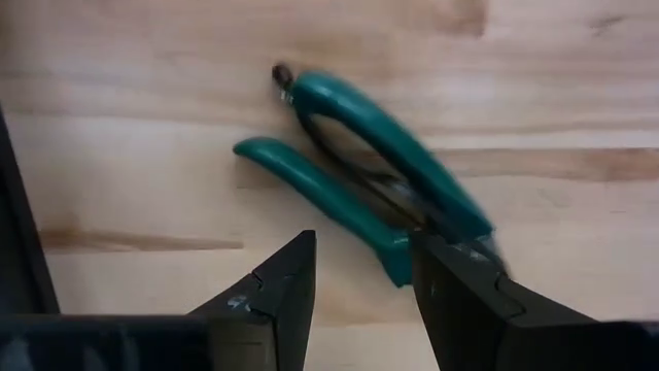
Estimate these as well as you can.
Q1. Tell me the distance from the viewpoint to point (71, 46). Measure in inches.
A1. 4.7 in

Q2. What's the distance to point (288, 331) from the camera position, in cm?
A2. 6.6 cm

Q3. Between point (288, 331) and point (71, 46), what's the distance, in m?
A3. 0.129 m

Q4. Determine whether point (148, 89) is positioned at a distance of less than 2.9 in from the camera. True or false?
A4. false

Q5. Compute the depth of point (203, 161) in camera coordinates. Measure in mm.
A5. 137 mm

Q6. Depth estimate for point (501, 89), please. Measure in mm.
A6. 140 mm

